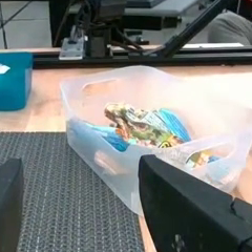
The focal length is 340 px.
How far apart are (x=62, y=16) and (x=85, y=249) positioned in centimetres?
97.5

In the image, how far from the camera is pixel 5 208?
0.248ft

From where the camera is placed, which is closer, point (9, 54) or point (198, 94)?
point (198, 94)

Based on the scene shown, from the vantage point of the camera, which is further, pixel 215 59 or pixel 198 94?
pixel 215 59

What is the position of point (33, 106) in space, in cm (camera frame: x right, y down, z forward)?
(-15.2, -3.1, 54.2)

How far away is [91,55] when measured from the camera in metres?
0.729

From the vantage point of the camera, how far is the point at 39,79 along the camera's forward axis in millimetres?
661

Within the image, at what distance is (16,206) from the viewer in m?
0.087

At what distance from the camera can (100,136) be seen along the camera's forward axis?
1.149 feet

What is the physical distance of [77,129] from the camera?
15.51 inches

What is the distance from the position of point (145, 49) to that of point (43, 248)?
1.873 feet

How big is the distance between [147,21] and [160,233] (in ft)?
3.232

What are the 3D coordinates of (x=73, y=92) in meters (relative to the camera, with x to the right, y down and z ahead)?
(-0.071, -0.045, 0.457)

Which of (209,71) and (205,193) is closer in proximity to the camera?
(205,193)

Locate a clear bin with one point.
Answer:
(160,136)

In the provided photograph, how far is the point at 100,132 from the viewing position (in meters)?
0.355

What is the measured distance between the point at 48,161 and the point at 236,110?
212mm

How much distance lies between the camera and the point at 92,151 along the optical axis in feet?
1.234
